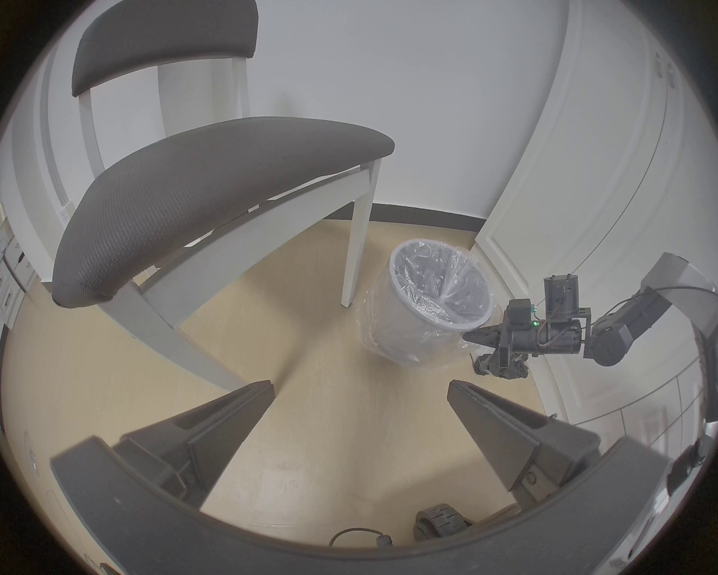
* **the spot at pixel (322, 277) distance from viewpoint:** 62.4 cm
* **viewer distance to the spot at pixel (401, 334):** 36.2 cm
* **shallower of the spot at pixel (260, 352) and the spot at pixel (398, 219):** the spot at pixel (260, 352)
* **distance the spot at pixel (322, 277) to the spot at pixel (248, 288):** 24.0 cm
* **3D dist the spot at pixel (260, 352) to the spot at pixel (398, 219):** 79.6 cm
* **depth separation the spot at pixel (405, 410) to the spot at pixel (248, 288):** 14.4 cm
